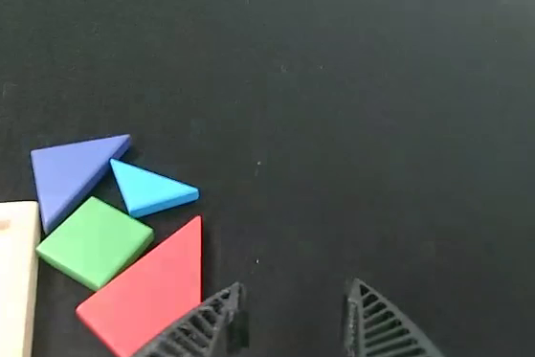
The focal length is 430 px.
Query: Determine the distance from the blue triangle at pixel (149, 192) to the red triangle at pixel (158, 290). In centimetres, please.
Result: 5.1
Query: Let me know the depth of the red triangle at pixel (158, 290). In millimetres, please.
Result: 184
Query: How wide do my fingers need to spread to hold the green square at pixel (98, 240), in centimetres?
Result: 3.5
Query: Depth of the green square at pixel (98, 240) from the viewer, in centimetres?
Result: 19.2
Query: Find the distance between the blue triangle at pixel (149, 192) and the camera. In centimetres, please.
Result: 20.9
